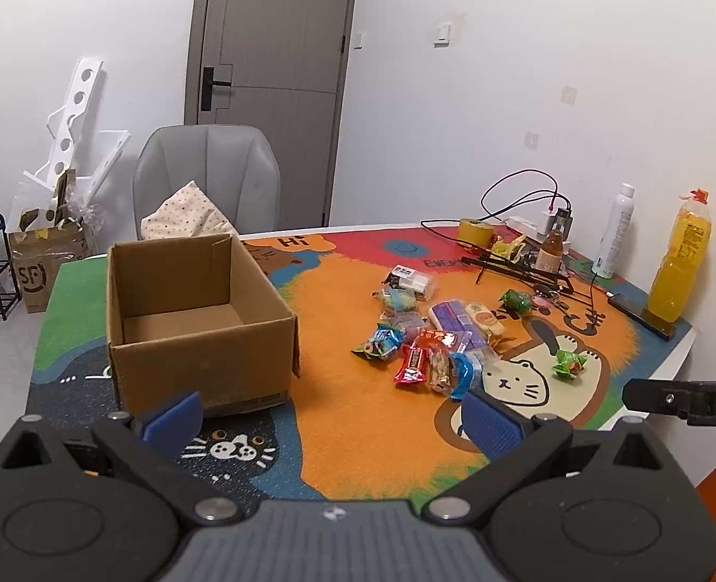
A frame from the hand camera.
Q1. Is point (91, 90) or is point (240, 280) the farther one from the camera?
A1. It would be point (91, 90).

Q2. depth check: point (580, 425) vs point (140, 219), which is farther
A2. Point (140, 219) is further away.

Q3. Point (114, 356) is how far from the camera?
A3. Roughly 9.9 inches.

Q4. Measure how far point (580, 425) and point (43, 58) are from each other.
A4. Just about 91.8 inches.

